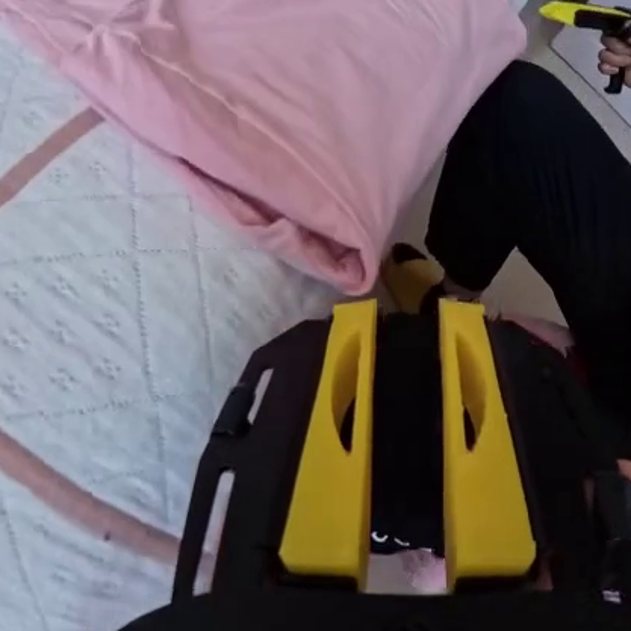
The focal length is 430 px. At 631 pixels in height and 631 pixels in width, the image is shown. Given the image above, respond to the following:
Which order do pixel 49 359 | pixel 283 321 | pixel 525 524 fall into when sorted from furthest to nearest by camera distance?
pixel 283 321, pixel 49 359, pixel 525 524

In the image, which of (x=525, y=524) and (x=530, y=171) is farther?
(x=530, y=171)

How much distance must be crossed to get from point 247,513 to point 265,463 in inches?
0.44

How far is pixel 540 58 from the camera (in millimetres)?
1631

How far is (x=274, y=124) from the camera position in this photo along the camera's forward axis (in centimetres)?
21.4

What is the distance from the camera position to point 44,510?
13.4 cm

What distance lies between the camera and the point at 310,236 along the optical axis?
21.9cm

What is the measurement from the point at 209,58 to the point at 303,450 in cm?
22.2

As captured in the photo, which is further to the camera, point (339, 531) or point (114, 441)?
point (114, 441)

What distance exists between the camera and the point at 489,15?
40.0 cm

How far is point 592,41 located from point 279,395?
240.4 centimetres

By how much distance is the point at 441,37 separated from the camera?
334 mm

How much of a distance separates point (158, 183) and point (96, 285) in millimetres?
54

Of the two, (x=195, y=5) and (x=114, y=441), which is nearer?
(x=114, y=441)

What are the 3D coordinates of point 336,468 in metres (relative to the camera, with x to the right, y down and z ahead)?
(0.003, 0.029, 0.077)

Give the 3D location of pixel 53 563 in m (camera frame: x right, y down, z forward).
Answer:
(-0.103, 0.092, 0.131)

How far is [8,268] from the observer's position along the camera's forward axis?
0.150m

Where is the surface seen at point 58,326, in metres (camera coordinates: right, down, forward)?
(-0.102, 0.004, 0.153)

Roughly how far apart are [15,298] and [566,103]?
566 millimetres

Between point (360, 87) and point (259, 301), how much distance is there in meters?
0.163

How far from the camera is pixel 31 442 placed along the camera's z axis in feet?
0.449

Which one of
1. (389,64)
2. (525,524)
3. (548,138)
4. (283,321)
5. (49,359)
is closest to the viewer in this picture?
(525,524)

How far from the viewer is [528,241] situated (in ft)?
1.676
